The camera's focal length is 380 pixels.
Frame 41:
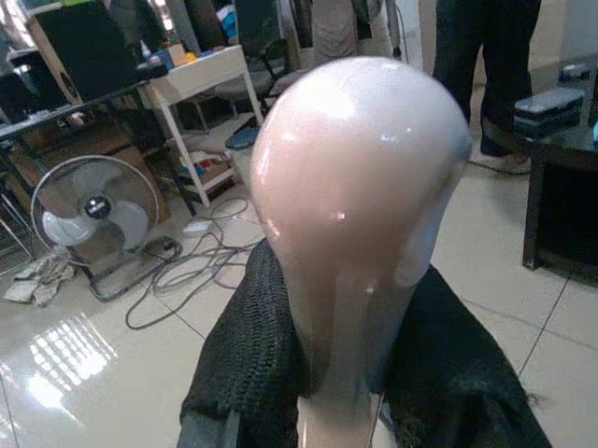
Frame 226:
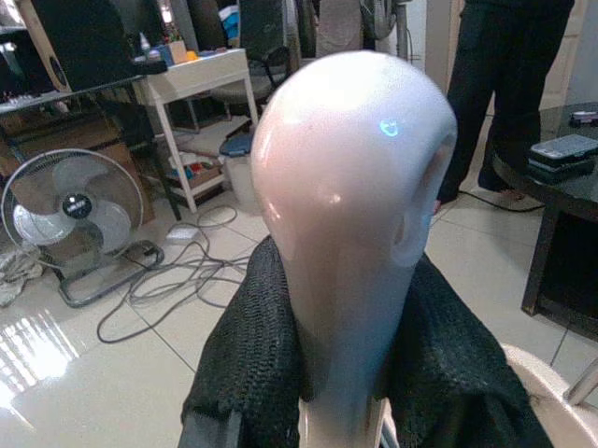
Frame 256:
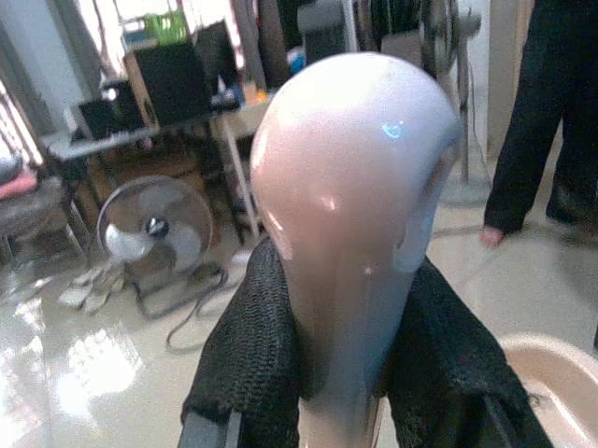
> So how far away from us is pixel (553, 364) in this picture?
53.0 cm
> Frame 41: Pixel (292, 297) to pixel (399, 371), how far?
2.7 cm
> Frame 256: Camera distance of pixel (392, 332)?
6.3 cm
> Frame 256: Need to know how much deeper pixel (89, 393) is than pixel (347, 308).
107.8 cm
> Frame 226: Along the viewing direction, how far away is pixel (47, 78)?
140.5 cm
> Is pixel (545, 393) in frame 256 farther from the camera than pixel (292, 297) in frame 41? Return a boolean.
true
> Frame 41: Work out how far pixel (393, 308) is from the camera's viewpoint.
5.8 cm
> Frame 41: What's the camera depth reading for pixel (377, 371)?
6.9 cm
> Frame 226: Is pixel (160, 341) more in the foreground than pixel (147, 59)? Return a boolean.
true
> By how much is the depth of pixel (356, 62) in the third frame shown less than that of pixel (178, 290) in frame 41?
129.0 cm
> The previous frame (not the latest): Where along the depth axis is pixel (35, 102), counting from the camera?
124.3 cm
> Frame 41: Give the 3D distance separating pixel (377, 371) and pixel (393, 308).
1.8 cm
